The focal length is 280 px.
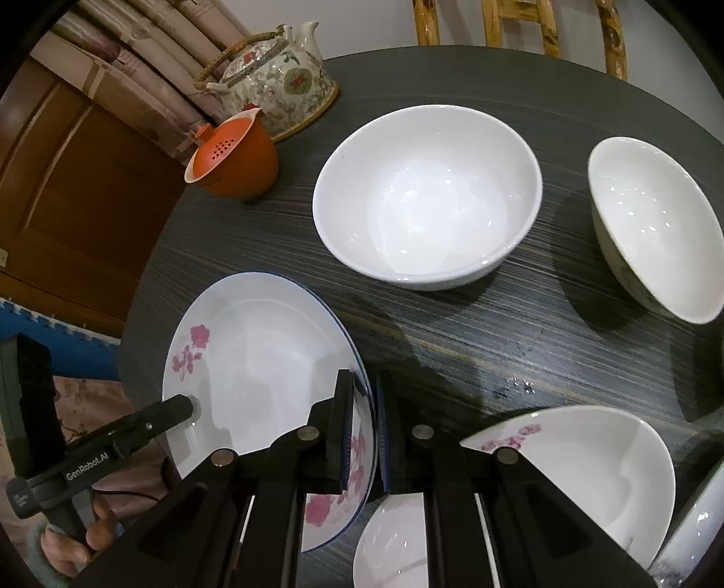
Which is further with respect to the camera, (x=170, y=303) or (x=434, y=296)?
(x=170, y=303)

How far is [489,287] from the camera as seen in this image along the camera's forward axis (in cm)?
14.8

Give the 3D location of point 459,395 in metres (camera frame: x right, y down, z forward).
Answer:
(0.052, 0.045, 0.139)

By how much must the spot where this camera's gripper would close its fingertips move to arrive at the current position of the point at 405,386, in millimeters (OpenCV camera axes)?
(23, 5, 22)

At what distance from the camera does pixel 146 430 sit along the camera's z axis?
0.13 m

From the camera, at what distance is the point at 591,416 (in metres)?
0.09

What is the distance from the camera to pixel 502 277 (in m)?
0.15

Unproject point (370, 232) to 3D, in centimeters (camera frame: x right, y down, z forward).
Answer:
(0.5, -4.5, 15.6)

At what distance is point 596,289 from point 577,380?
0.180ft

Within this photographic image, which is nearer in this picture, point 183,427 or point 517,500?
point 517,500

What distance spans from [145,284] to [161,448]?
0.22m

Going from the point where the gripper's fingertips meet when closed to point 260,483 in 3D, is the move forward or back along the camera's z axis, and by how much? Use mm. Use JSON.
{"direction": "back", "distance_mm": 72}

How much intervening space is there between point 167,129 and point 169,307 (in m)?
0.61

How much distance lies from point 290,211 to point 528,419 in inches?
8.80

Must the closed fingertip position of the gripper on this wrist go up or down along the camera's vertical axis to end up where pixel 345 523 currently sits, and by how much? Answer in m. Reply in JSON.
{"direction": "down", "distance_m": 0.056}

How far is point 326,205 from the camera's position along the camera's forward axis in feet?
0.45

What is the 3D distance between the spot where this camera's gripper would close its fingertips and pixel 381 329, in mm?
46

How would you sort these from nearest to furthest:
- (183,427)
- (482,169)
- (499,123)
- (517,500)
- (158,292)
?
(517,500), (499,123), (482,169), (183,427), (158,292)

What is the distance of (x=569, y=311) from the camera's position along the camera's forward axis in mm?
126

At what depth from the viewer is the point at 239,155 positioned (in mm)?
184

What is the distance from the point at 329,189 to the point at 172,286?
0.799ft

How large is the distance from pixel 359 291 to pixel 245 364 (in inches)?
3.50

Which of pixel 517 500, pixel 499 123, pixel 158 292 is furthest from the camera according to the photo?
pixel 158 292

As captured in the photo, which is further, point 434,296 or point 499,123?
point 434,296

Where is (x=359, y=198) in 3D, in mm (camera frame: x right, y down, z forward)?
(-1, -65, 152)

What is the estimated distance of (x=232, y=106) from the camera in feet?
0.72

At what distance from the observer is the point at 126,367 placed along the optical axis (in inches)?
11.19
